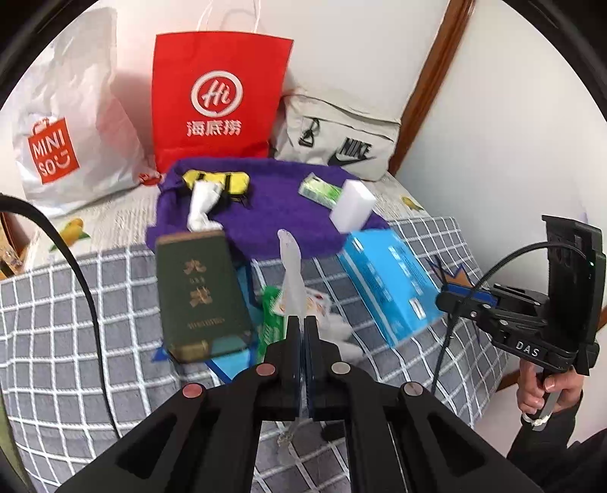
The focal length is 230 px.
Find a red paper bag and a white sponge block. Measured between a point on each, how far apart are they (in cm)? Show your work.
Red paper bag: at (216, 82), depth ≈ 27.2 cm
White sponge block: at (351, 212), depth ≈ 34.6 cm
Difference in the image plane ≈ 30.0 cm
Depth difference = 34.6 - 27.2 = 7.4 cm
Total distance = sqrt(difference in the image plane^2 + depth difference^2) = sqrt(30.0^2 + 7.4^2) = 30.9 cm
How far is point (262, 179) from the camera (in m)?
0.415
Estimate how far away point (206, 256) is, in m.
0.213
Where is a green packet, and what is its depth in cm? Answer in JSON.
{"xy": [325, 194], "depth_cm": 39.8}
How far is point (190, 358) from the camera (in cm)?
19.4
